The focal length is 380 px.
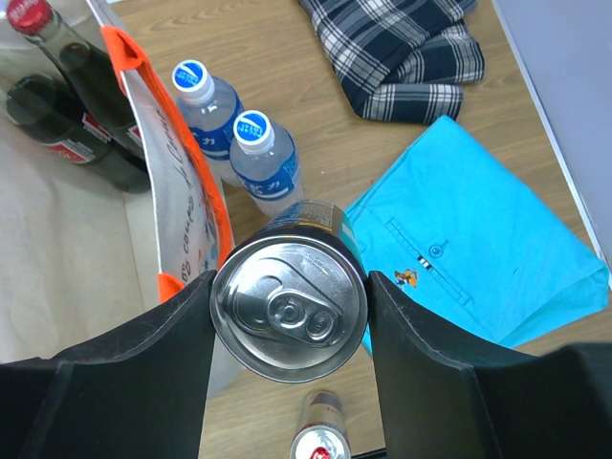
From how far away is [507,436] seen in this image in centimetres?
4.8

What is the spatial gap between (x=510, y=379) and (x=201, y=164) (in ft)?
1.121

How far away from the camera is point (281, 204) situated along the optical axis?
41.5cm

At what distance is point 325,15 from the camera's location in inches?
20.13

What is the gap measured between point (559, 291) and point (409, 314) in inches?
17.27

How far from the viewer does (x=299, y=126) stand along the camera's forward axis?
1.709ft

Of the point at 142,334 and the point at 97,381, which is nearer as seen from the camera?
the point at 97,381

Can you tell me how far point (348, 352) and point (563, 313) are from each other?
1.397 feet

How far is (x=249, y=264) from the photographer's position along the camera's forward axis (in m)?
0.131

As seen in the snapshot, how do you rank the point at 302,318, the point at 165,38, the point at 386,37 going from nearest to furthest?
the point at 302,318, the point at 386,37, the point at 165,38

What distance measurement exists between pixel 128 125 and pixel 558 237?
487mm

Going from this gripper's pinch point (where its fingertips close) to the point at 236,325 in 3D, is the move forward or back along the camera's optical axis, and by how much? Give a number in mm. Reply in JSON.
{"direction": "back", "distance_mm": 19}

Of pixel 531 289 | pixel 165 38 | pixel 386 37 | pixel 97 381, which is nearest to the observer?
pixel 97 381

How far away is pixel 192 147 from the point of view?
0.347m

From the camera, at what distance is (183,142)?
1.123 feet

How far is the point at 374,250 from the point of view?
1.484ft

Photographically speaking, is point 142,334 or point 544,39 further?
point 544,39

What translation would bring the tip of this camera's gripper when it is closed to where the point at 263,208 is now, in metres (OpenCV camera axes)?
(-0.046, -0.046, 0.285)

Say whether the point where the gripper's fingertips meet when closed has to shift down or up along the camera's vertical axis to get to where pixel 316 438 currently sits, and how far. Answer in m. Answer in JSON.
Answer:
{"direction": "down", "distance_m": 0.160}

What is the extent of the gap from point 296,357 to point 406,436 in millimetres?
54

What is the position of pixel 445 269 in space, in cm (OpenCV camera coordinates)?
(16.3, 4.5, 44.8)

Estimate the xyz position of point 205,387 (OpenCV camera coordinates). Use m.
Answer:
(-0.032, 0.049, 0.116)

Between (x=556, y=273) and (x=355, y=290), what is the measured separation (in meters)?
0.417

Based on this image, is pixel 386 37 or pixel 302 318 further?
pixel 386 37

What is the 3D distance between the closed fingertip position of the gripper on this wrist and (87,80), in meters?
0.263

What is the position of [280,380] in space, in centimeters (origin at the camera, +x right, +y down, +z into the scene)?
(-1.0, 5.2, 13.2)

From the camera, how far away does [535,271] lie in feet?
1.437
